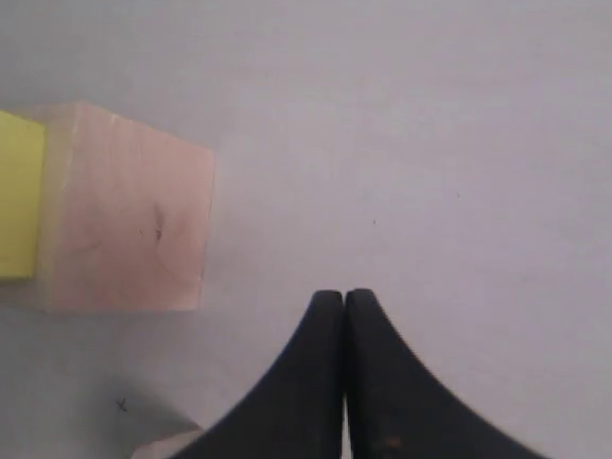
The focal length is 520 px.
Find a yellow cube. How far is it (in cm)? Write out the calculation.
Pixel: (18, 194)
Edges: (22, 118), (22, 278)
Size in pixels = 278 − 118 = 160 px
Actual size ≈ 6.1 cm
Distance from the camera = focal length × actual size / size in pixels = 520 × 6.1 / 160 = 19.8 cm
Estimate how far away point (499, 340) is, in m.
0.189
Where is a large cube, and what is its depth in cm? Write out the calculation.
Pixel: (121, 210)
Edges: (116, 115), (119, 310)
Size in pixels = √((119 − 116)² + (310 − 115)²) = 195 px
Actual size ≈ 8.2 cm
Distance from the camera = focal length × actual size / size in pixels = 520 × 8.2 / 195 = 21.9 cm
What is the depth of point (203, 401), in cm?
24.7
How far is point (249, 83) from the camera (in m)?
0.270
